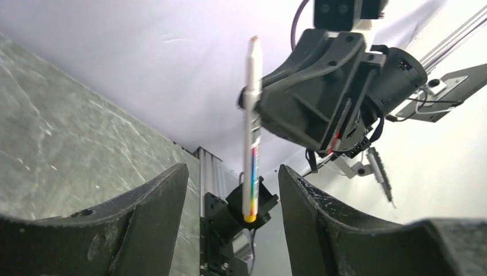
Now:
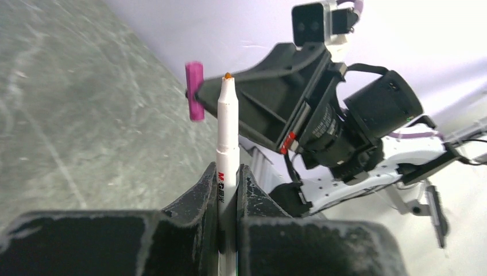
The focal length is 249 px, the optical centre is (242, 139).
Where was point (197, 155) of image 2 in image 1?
[138, 174]
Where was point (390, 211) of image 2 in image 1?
[339, 178]
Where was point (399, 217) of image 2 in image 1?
[348, 181]
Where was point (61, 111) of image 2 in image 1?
out of view
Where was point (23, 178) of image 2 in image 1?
out of view
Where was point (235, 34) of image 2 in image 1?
[151, 29]
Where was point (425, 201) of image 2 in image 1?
[367, 161]
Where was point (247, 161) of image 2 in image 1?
[195, 166]
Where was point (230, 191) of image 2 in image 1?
moved
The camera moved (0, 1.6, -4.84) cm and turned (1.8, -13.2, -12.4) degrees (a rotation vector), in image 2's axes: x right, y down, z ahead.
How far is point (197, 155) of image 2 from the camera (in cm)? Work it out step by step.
Same point in image 1: (138, 174)
Lens distortion: small
Corrected for the turn = (138, 174) rotated by (-1.8, 13.2, 12.4) degrees = (194, 164)
Parallax in y = 164 - 155 = 9 px, too small to triangulate
Depth ~ 57.3 cm
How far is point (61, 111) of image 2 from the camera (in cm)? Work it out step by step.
Same point in image 1: out of view, so can't triangulate
Depth ~ 37.5 cm
